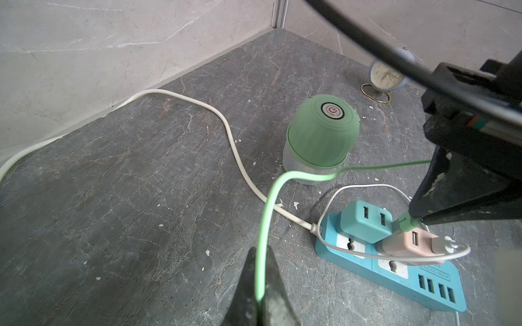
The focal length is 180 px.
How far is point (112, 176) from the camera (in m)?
0.263
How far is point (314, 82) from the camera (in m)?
0.458
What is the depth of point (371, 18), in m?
0.528
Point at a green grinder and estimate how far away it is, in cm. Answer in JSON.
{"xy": [323, 128], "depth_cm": 20.9}
